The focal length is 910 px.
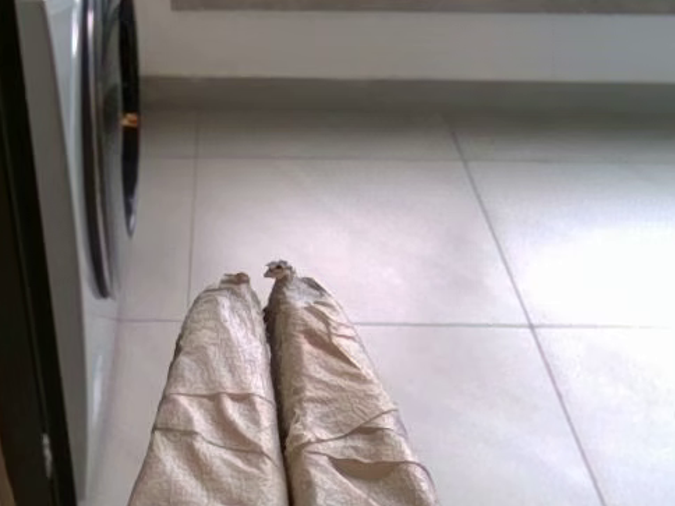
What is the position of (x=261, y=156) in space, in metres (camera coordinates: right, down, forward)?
(-0.175, -0.209, 2.040)

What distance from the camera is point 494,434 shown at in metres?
1.420

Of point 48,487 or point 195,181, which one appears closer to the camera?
point 48,487

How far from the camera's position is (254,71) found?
2.278 m

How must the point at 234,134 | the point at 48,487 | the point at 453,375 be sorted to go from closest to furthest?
the point at 48,487
the point at 453,375
the point at 234,134

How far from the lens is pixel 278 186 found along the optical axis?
195.4cm

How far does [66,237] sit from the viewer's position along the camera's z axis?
0.957 m

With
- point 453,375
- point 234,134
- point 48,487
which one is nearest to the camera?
point 48,487

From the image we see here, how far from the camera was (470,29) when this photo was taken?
90.49 inches

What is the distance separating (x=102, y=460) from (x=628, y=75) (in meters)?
1.704

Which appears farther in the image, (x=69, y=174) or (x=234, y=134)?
(x=234, y=134)

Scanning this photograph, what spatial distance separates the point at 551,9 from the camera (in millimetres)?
2296

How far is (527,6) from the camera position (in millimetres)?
2282

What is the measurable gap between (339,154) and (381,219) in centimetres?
25.7

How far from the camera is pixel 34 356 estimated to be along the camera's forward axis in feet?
2.168

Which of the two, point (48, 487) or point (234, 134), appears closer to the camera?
point (48, 487)

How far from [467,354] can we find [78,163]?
0.815 m

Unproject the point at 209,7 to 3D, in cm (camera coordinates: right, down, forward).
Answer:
(-30.6, -57.1, 217.0)

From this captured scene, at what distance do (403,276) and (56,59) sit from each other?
96.0 centimetres

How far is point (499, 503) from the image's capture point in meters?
1.312

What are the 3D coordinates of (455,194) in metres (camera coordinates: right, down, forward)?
(0.236, -0.116, 1.975)

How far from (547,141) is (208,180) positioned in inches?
30.52

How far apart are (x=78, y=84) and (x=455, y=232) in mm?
1034
